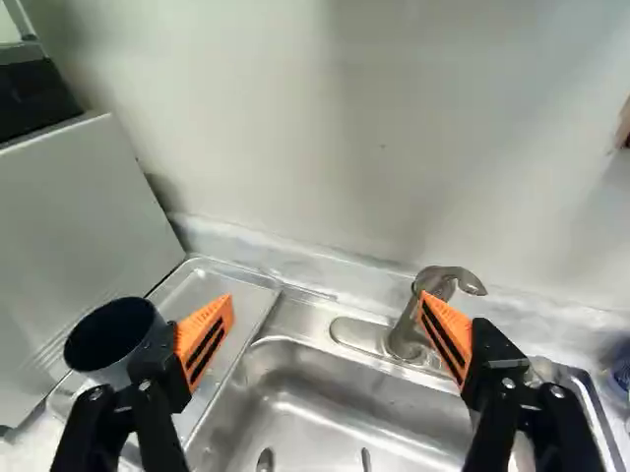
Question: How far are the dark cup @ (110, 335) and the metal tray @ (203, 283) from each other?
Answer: 23.5 centimetres

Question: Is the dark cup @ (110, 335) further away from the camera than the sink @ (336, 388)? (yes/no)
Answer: no

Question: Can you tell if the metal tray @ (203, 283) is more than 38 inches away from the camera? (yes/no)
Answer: no

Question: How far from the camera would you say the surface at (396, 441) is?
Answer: 47.0 centimetres

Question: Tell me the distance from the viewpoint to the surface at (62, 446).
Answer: 7.9 centimetres

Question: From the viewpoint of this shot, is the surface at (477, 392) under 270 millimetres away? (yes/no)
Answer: yes

